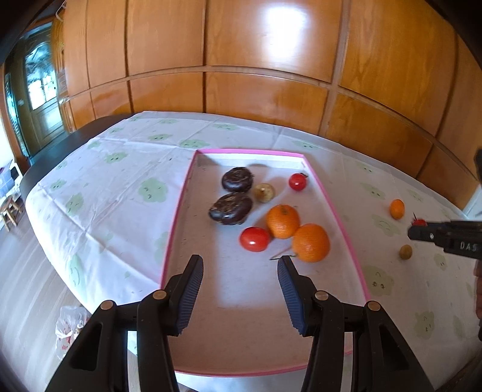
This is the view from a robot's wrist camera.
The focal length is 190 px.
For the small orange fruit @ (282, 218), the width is 36 mm.
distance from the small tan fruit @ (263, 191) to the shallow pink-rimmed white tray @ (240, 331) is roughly 167 mm
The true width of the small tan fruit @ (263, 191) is 28 mm.
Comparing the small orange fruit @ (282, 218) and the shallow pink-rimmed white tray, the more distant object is the small orange fruit.
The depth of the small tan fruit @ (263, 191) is 237 mm.
